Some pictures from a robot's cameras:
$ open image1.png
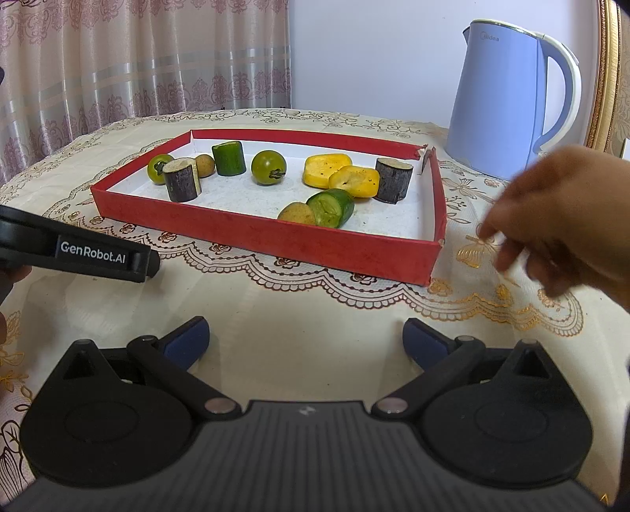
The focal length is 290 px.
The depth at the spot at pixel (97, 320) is 15.1 cm.
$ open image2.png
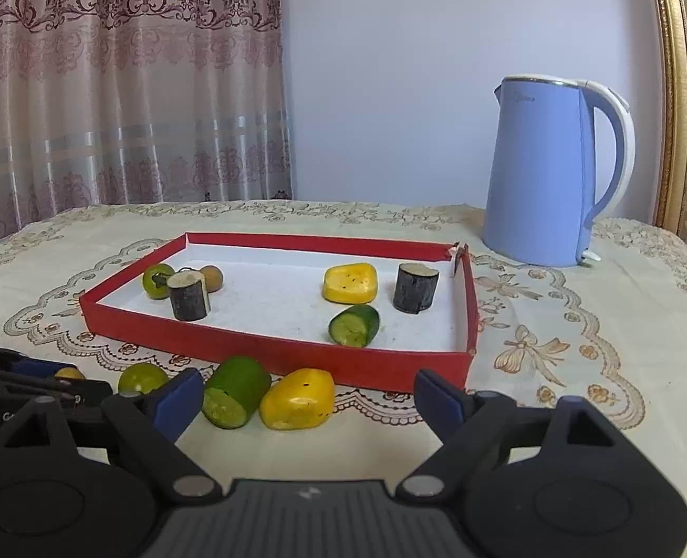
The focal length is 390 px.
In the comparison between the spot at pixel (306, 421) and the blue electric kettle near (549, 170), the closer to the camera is the spot at pixel (306, 421).
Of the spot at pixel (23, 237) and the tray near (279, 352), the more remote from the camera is the spot at pixel (23, 237).
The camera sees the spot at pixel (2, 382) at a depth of 12.7 cm.
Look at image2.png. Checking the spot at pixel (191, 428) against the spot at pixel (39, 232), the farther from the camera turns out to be the spot at pixel (39, 232).
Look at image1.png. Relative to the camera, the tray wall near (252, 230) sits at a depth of 18.9 cm.
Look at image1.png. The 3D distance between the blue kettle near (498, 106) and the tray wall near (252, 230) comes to 36.2 cm.
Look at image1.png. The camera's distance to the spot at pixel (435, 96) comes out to 91.4 cm.
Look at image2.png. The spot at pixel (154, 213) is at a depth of 65.4 cm.
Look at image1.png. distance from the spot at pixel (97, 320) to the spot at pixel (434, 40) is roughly 118.3 cm
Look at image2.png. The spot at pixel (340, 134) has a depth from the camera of 128.6 cm.
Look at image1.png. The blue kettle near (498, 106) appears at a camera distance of 29.8 cm.
